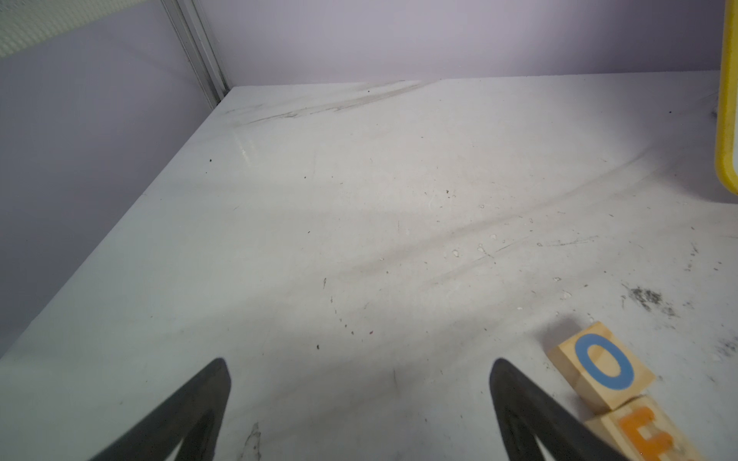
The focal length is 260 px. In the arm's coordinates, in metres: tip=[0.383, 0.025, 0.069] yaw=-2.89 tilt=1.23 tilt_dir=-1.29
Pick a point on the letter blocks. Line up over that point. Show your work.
Letter blocks: at (647, 433)
Going straight down, the gripper lands at: (372, 407)
Offset right in the image ≈ 0.119 m
Offset up in the image ≈ -0.013 m
Image right, in the arm's axes = (cos(yaw), sin(yaw)) = (cos(-2.89), sin(-2.89)) = (-0.969, -0.249)
Image up, in the arm's axes = (-sin(yaw), cos(yaw)) = (0.249, -0.969)
Move = offset right * image right + offset up * image up = 0.119 * (-0.969, -0.249) + (-0.013) * (0.249, -0.969) = (-0.119, -0.017) m
New position = tip + move = (0.383, 0.025) + (-0.119, -0.017) = (0.264, 0.008) m
Length of the move = sqrt((-0.119)^2 + (-0.017)^2) = 0.120 m
Already lined up (within 0.02 m)? 0.120 >= 0.02, so no
